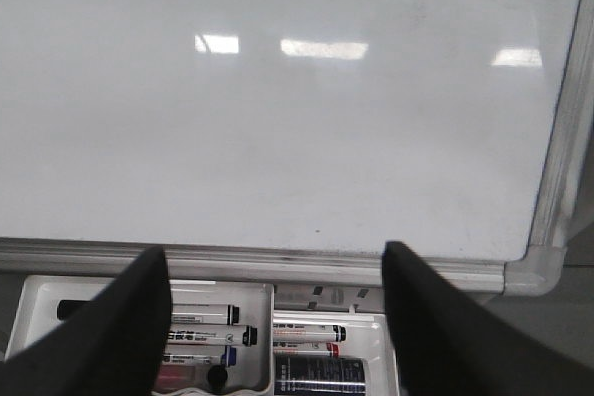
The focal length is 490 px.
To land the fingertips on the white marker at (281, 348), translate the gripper 1 centimeter to the right, 27 centimeters down and 27 centimeters forward.
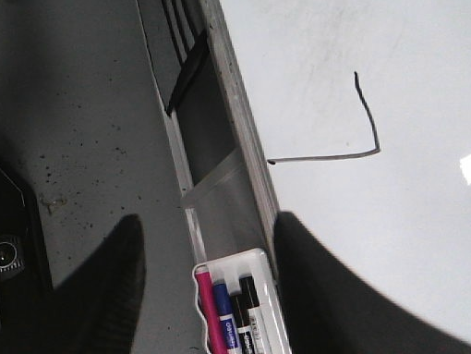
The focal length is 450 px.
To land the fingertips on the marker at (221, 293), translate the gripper 1 centimeter to the right, 27 centimeters down and 29 centimeters forward.
